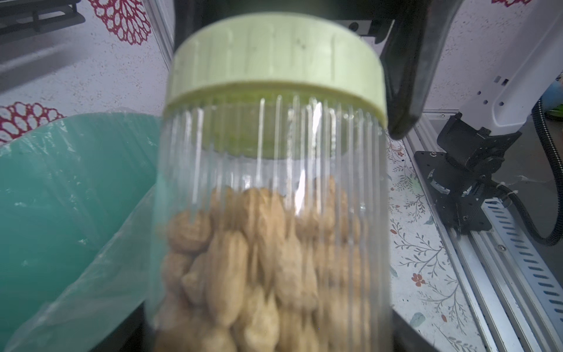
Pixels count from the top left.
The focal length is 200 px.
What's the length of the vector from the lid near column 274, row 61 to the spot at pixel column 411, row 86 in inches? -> 2.4 in
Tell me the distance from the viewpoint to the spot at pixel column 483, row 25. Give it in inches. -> 19.3 in
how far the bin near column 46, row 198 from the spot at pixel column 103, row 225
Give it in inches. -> 2.5 in
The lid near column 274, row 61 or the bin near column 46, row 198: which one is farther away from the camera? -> the bin
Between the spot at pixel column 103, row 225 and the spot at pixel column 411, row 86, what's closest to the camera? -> the spot at pixel column 411, row 86
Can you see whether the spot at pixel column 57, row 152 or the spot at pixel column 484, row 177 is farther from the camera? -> the spot at pixel column 484, row 177
